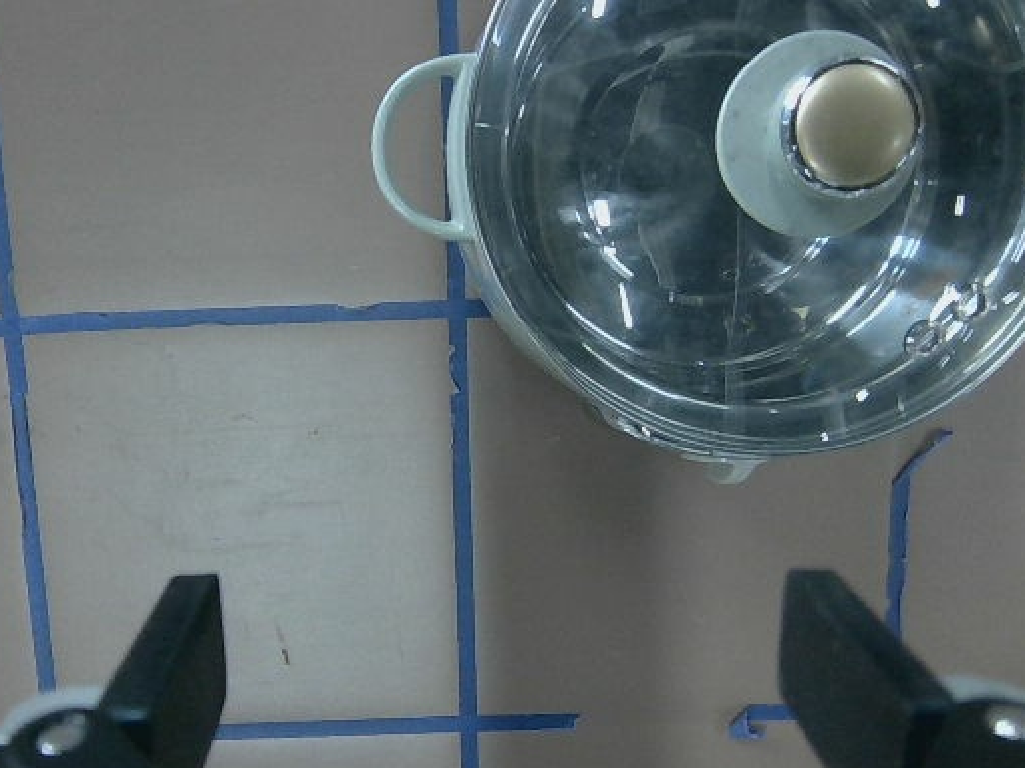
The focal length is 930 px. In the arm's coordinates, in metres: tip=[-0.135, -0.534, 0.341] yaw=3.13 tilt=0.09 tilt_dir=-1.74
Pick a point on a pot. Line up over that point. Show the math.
Pot: at (577, 358)
Where the gripper would land: (461, 370)
Error right in the image ≈ 0.043 m
Error up in the image ≈ 0.019 m
Image right, in the arm's axes = (cos(yaw), sin(yaw)) = (cos(3.13), sin(3.13)) = (-1.000, 0.012)
Image up, in the arm's axes = (-sin(yaw), cos(yaw)) = (-0.012, -1.000)
Move = error right × image right + error up × image up = 0.043 × (-1.000, 0.012) + 0.019 × (-0.012, -1.000) = (-0.043, -0.018) m
New position = tip + move = (-0.135, -0.534) + (-0.043, -0.018) = (-0.178, -0.552) m
Length of the move = √((-0.043)² + (-0.018)²) = 0.047 m
Lined up to begin with (within 0.02 m)? 0.047 ≥ 0.02, so no
